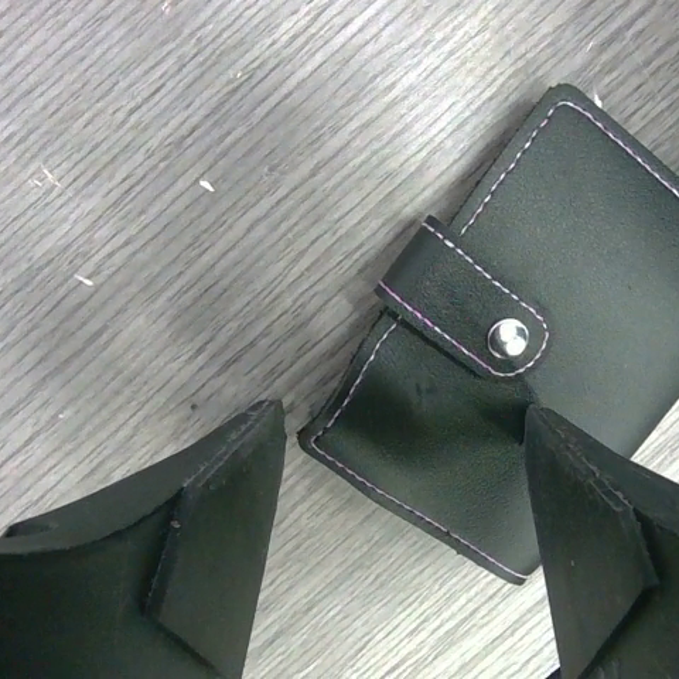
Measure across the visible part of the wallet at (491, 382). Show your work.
Actual size ≈ 10.4 cm
Edges: (390, 508), (665, 168)
Apparent size = √((665 - 390)² + (508 - 168)²) = 437 px
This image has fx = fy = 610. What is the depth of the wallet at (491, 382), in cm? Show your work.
Distance from the camera = focal length × actual size / apparent size = 610 × 10.4 / 437 = 14.5 cm
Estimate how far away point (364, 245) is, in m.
0.15
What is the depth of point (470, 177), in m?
0.15
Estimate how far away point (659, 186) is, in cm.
14.1
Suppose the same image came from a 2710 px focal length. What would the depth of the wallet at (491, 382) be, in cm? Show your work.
Distance from the camera = focal length × actual size / apparent size = 2710 × 10.4 / 437 = 64.5 cm
